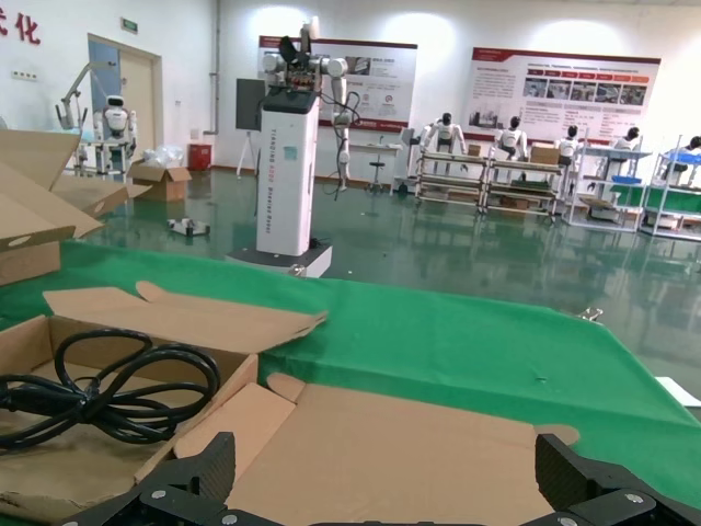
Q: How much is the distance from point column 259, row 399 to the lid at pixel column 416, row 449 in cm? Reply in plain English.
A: The real-world distance between point column 259, row 399 and the lid at pixel column 416, row 449 is approximately 15 cm.
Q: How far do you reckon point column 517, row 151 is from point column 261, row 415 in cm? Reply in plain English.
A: The estimated distance from point column 261, row 415 to point column 517, row 151 is 614 cm.
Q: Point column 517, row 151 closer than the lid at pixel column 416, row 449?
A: no
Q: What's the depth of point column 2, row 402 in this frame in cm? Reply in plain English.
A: Point column 2, row 402 is at a depth of 36 cm.
